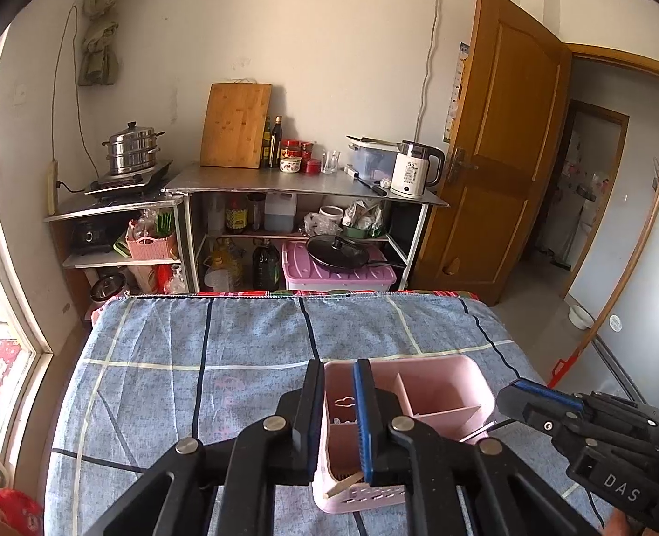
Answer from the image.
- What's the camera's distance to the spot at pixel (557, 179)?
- 238.2 cm
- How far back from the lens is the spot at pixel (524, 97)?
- 105.5 cm
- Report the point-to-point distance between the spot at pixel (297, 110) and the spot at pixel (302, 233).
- 66.0 cm
